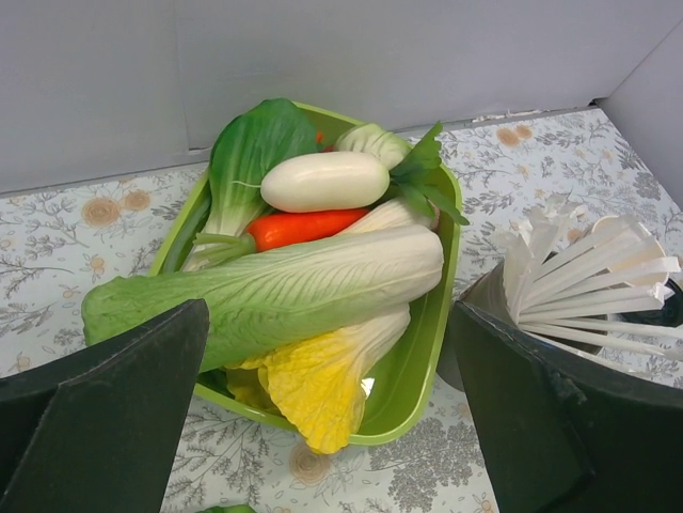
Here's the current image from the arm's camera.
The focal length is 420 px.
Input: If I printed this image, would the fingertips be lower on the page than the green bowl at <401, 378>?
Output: No.
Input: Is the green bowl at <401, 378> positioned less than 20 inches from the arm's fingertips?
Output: Yes.
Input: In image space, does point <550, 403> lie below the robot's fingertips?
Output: Yes.
